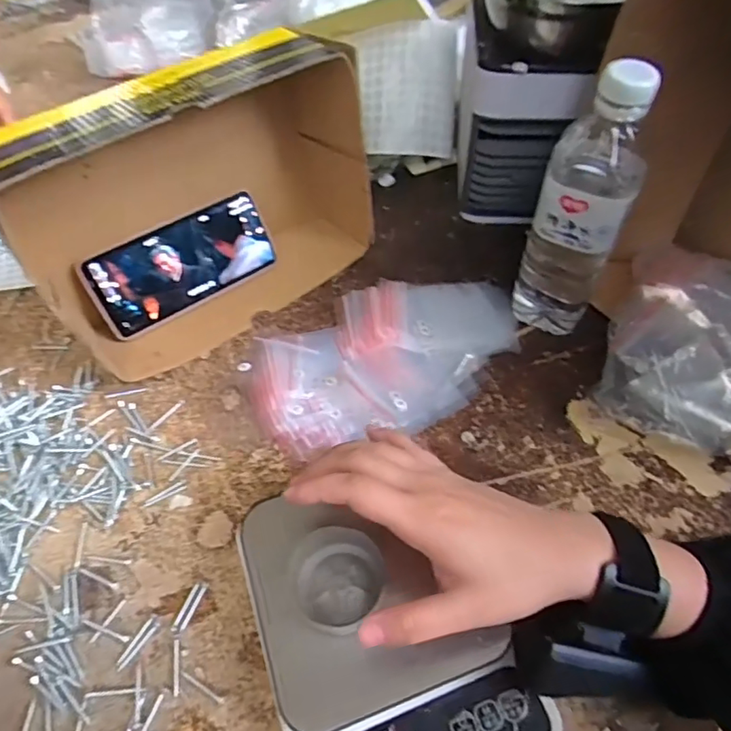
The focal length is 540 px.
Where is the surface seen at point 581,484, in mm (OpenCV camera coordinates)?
(160, 88, 401)

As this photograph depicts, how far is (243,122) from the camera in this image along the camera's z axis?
0.49m

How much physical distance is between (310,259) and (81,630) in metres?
0.36

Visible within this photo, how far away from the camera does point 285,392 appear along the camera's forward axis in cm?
43.9

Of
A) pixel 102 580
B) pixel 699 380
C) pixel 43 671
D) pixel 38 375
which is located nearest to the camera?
pixel 43 671

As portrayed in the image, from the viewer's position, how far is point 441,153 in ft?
2.06

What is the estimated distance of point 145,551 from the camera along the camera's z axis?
381 mm

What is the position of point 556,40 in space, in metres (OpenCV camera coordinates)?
(0.158, -0.269, 0.448)

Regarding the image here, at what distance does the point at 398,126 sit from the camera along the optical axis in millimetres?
603

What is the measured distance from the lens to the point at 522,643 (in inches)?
12.01

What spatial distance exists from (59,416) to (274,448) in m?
0.18

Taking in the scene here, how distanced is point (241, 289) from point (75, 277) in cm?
14.1

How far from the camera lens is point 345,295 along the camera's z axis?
518mm

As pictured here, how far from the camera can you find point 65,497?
1.308ft

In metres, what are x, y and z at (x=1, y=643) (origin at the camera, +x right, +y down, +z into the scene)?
(-0.231, 0.176, 0.343)

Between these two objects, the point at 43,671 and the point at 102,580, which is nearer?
the point at 43,671

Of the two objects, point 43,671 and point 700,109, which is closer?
point 43,671

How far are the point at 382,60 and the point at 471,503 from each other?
0.50 m

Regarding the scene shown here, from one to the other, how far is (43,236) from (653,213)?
53.2cm

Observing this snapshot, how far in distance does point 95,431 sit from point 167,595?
150 mm

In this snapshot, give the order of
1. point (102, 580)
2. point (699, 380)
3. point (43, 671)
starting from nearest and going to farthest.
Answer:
point (43, 671), point (102, 580), point (699, 380)

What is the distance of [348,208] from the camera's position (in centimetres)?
52.2

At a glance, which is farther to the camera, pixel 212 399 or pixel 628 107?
pixel 212 399
